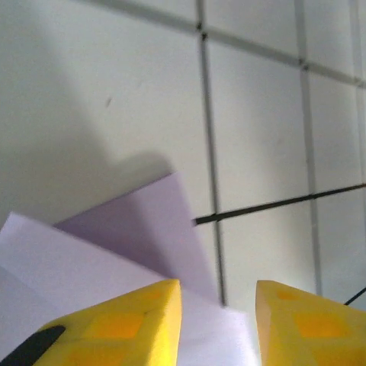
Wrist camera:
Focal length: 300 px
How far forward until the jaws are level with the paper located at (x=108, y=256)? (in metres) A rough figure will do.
around 0.03 metres
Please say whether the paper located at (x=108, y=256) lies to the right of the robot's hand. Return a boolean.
false
